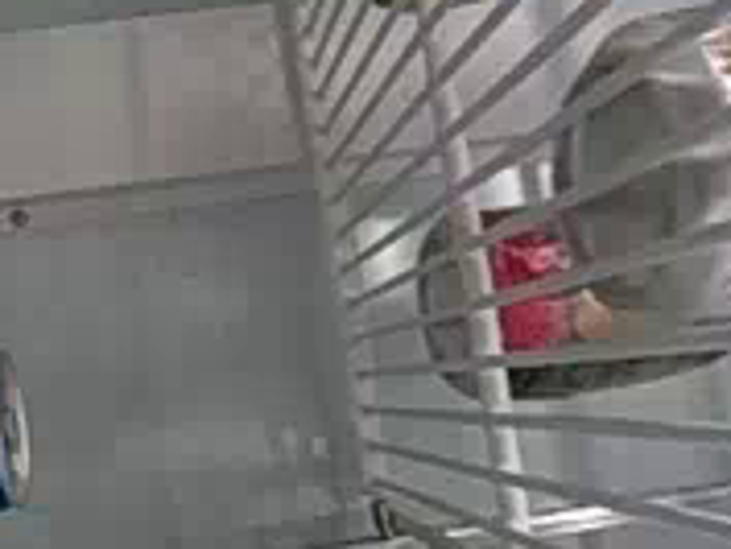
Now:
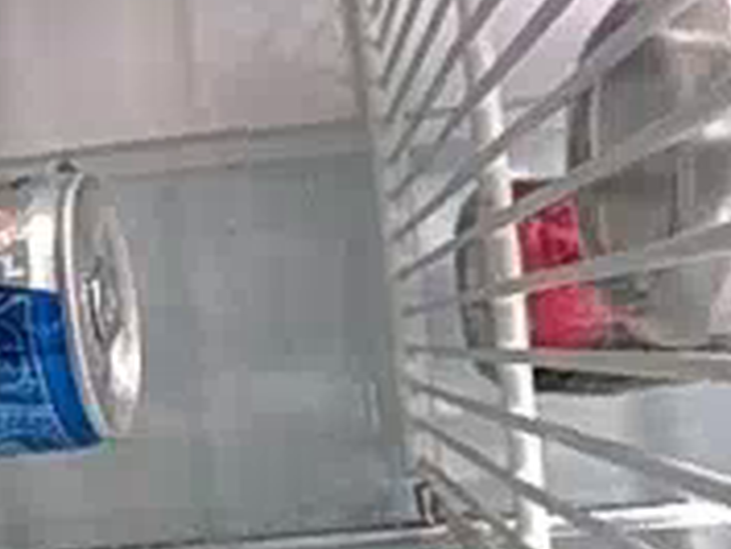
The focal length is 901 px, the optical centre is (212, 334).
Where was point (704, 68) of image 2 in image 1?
[690, 103]
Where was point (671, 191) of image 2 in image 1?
[663, 202]
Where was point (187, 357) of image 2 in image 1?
[146, 392]
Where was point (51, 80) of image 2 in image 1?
[6, 128]
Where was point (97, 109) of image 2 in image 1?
[52, 156]
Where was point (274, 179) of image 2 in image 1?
[223, 221]
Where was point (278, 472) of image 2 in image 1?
[238, 499]
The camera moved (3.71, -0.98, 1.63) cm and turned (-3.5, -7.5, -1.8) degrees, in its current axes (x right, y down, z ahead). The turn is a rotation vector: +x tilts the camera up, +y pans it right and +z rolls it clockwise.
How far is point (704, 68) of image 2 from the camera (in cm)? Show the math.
Same point in image 1: (690, 103)
Lens distortion: small
Corrected for the turn = (690, 103) rotated by (3.5, 7.5, 1.8) degrees = (873, 39)
Shift in x = 873 - 704 = 169 px
Pixels from centre = 873 - 212 = 661 px
Depth = (focal length × move right - pixels from centre × move ahead) / shift = (901 × 3.71 - 661 × 1.63) / 169 = (3342.71 - 1077.43) / 169 = 2265.28 / 169 = 13.4 cm
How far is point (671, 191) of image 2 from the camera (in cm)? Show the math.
Same point in image 1: (663, 202)
Lens distortion: small
Corrected for the turn = (663, 202) rotated by (3.5, 7.5, 1.8) degrees = (833, 150)
Shift in x = 833 - 671 = 162 px
Pixels from centre = 833 - 212 = 621 px
Depth = (focal length × move right - pixels from centre × move ahead) / shift = (901 × 3.71 - 621 × 1.63) / 162 = (3342.71 - 1012.23) / 162 = 2330.48 / 162 = 14.4 cm
